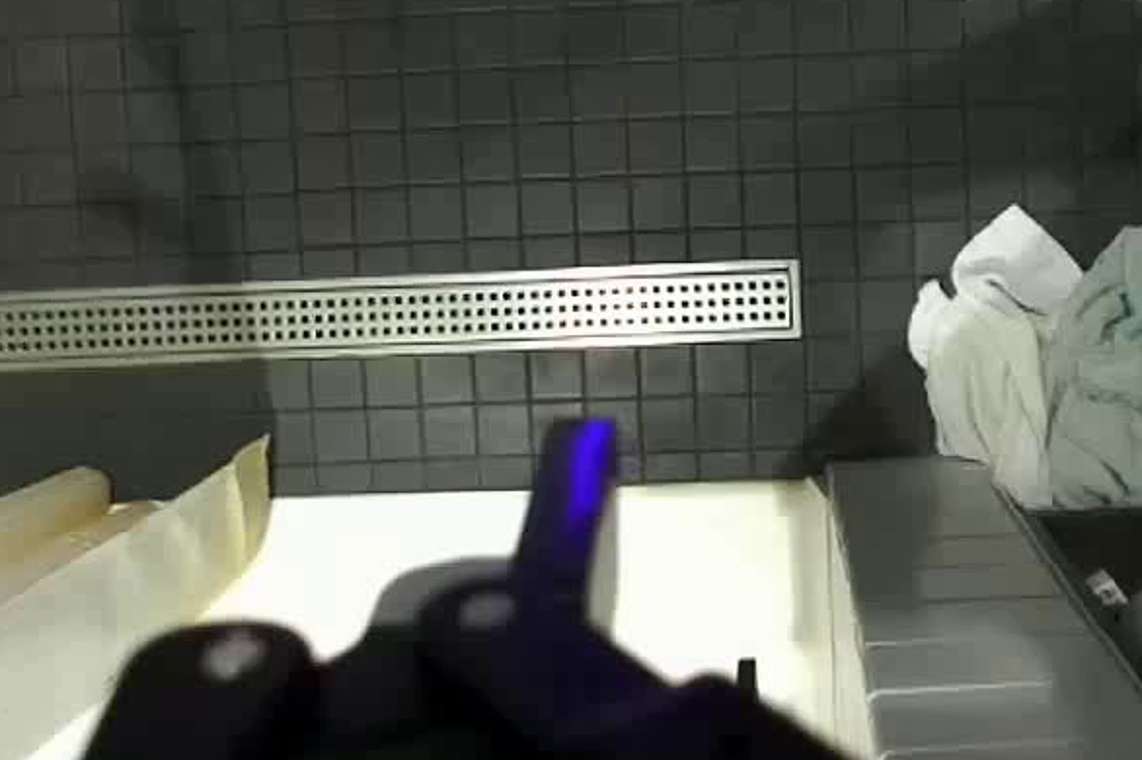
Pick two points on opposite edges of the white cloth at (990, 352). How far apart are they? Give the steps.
Actual size ≈ 12.1 cm
Endpoints: (909, 341), (1041, 359)
Size in the image = √((1041 − 909)² + (359 − 341)²) = 133 px
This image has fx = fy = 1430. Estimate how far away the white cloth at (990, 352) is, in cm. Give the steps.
Depth = focal length × actual size / size in the image = 1430 × 12.1 / 133 = 130.1 cm
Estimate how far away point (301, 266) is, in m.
1.367
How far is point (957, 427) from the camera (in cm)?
132.5
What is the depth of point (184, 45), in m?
1.355
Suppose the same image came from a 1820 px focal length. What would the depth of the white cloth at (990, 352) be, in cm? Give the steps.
Depth = focal length × actual size / size in the image = 1820 × 12.1 / 133 = 165.6 cm
